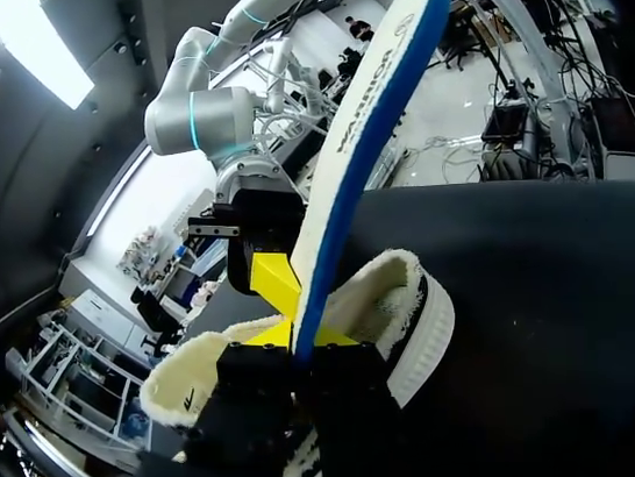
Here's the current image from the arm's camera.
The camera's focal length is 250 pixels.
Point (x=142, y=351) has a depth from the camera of 285.9 cm.
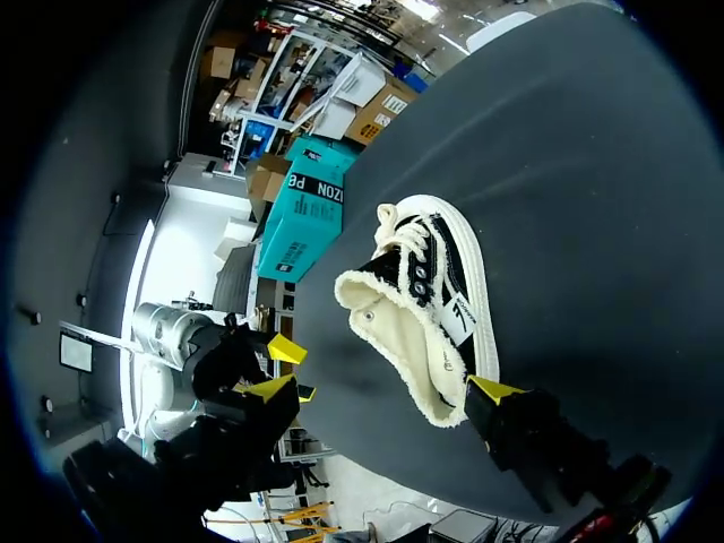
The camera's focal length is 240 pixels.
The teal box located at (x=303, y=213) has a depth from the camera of 49.2 cm.
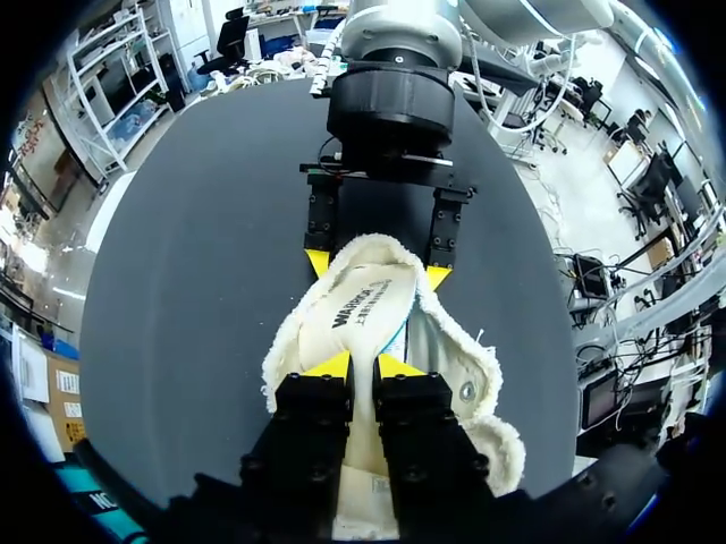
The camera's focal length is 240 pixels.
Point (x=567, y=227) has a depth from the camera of 128.8 cm.
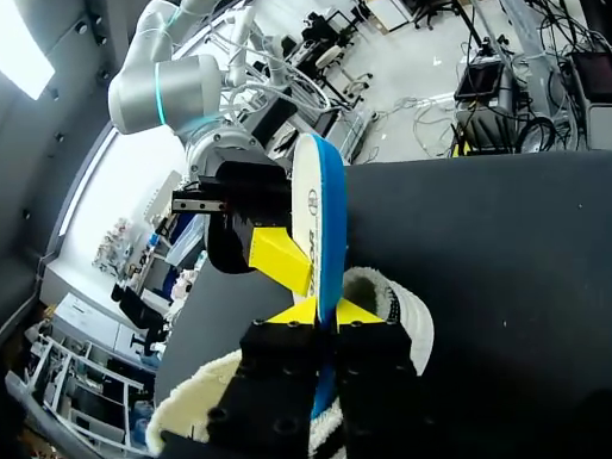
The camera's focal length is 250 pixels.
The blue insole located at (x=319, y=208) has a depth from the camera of 9.7 cm.
